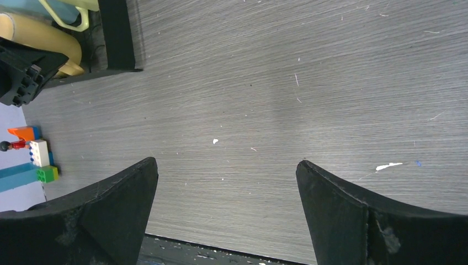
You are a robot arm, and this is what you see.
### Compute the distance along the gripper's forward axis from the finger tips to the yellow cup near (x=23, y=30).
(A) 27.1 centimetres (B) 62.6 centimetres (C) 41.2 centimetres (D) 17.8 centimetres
A

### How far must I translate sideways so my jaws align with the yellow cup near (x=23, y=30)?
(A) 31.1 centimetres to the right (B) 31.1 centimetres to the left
B

